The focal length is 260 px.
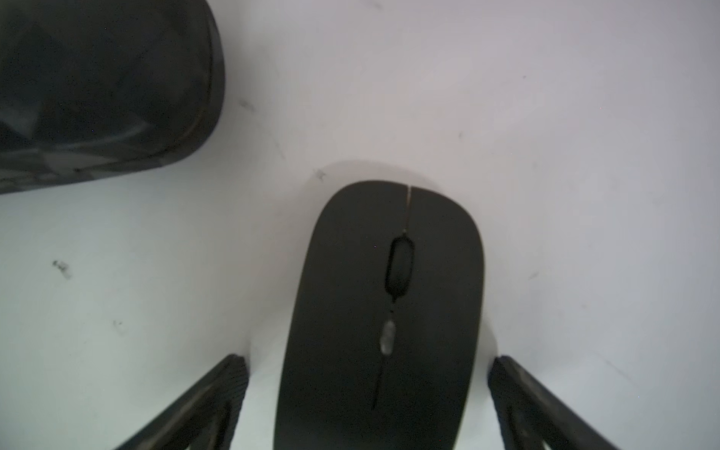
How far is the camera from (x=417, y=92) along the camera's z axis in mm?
94

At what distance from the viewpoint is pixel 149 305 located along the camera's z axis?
0.098 metres

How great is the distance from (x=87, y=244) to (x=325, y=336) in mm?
96

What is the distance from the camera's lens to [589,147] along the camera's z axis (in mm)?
95

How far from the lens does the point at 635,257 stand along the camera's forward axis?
9.6 centimetres

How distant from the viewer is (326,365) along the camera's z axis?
7.8 cm

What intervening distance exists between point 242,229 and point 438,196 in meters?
0.071

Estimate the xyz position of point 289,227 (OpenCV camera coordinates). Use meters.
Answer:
(-0.026, 0.001, 0.097)

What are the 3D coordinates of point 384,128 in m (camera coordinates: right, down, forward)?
(0.009, -0.033, 0.094)

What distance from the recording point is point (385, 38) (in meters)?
0.093

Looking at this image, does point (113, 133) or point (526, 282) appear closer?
point (113, 133)

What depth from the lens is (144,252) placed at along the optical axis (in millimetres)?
97

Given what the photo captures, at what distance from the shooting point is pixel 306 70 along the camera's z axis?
0.093 meters

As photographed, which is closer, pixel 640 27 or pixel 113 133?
pixel 113 133

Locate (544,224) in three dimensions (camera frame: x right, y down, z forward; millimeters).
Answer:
(70, 0, 96)

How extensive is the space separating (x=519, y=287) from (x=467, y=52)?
0.276 ft

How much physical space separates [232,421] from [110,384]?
0.054 m

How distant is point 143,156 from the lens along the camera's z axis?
7.5 centimetres

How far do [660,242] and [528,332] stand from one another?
59 mm

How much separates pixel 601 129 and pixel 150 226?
17.2 centimetres

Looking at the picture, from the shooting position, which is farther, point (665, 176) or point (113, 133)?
point (665, 176)
